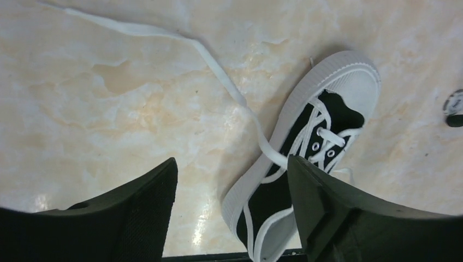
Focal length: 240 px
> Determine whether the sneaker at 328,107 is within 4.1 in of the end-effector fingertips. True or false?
False
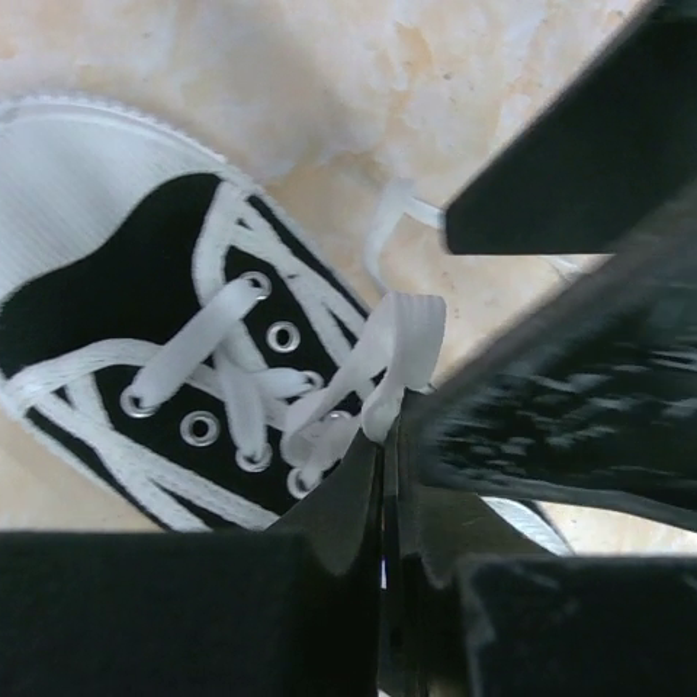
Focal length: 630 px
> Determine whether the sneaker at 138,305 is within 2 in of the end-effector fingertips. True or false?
False
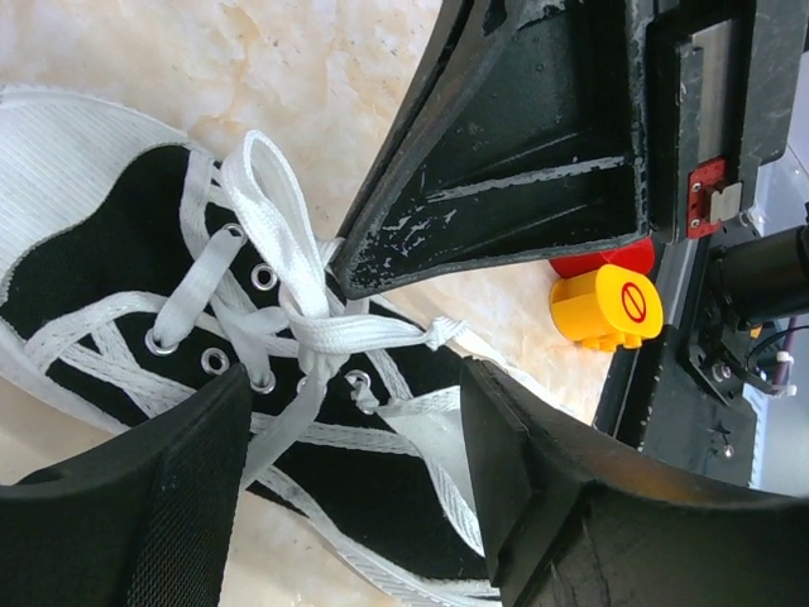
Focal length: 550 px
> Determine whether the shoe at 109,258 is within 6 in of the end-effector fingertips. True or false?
True
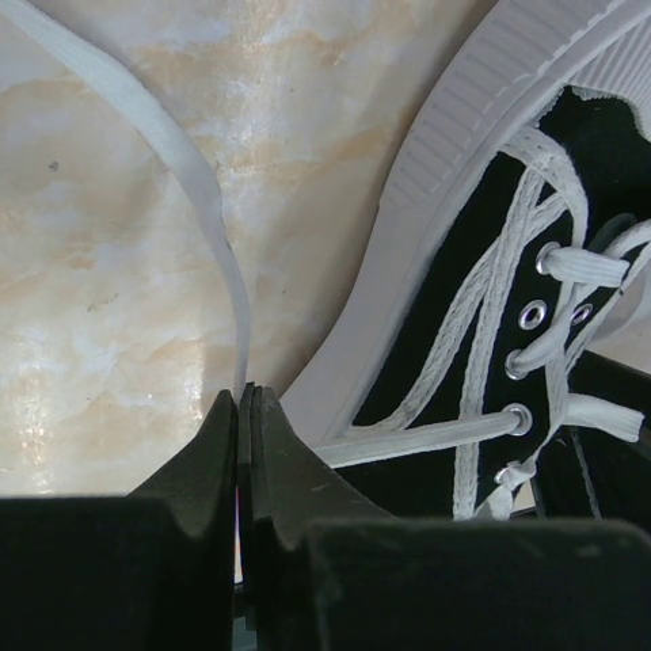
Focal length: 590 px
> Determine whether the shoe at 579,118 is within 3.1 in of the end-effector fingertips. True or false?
False
